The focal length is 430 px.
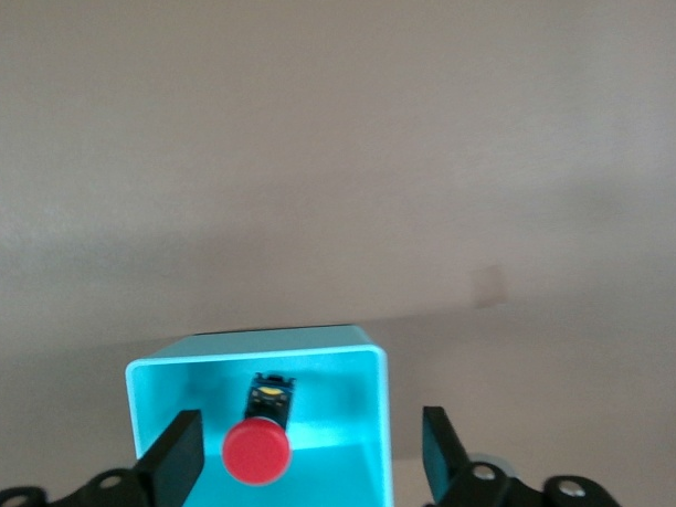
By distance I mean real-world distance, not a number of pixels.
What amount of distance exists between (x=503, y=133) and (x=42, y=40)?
31.4cm

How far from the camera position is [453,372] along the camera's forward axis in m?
0.31

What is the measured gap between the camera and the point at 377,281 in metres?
0.30

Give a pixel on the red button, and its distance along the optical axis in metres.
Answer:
(256, 446), 0.228 metres

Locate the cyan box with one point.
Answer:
[366,356]

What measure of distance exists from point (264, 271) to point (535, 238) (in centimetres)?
19.4

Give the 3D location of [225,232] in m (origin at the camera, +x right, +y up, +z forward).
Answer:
(-0.078, 0.015, 0.298)

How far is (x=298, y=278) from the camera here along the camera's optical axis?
0.994ft

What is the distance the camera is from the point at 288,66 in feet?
0.95

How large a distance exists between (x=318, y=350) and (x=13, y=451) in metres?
0.25

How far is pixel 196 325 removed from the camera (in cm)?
30.4

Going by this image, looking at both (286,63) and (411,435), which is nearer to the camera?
(286,63)

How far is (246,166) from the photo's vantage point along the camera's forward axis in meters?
0.29

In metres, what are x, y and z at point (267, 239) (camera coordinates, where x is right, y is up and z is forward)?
(-0.049, 0.010, 0.299)

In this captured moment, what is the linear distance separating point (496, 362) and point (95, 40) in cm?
35.6

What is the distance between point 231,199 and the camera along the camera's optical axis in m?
0.30

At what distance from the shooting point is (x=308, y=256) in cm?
30.2
